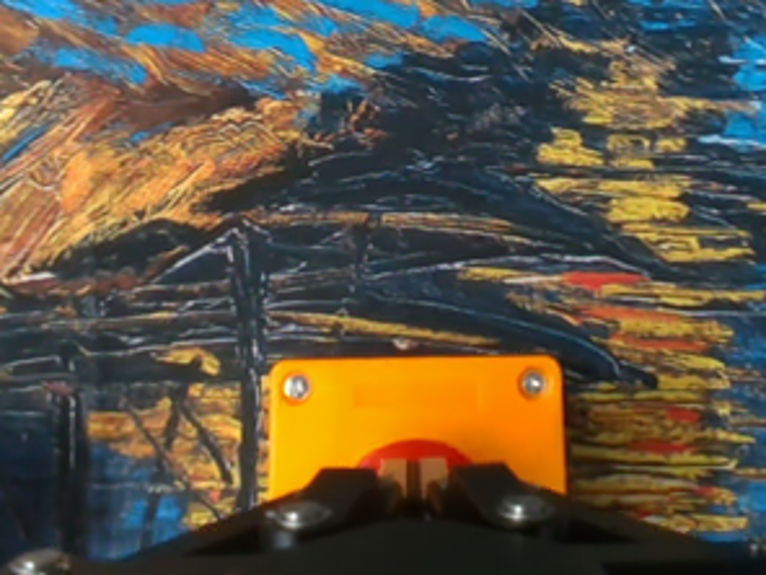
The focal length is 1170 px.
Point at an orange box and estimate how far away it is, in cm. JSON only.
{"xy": [474, 402], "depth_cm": 28.4}
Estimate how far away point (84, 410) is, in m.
0.343
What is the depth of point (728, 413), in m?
0.349
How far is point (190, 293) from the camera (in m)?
0.349
